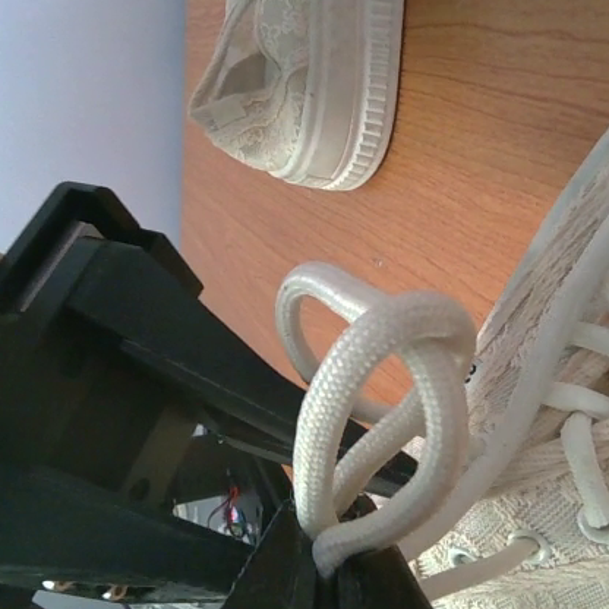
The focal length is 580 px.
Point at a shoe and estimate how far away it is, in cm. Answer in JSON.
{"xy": [294, 97], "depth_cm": 25.4}
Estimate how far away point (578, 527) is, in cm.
11.2
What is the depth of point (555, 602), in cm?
12.7
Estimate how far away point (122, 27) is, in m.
0.634
